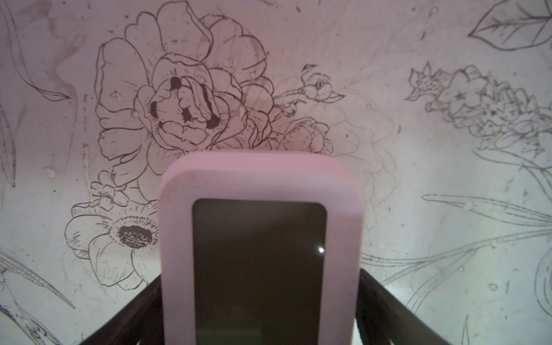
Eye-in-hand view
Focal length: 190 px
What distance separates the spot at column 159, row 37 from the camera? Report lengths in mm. 106
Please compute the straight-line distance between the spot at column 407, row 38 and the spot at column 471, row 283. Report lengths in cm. 13.2
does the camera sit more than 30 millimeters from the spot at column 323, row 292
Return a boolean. True
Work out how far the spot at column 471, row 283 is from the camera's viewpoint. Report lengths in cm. 11.1
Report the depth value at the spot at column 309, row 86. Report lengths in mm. 103
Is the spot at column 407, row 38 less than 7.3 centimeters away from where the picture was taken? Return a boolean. False
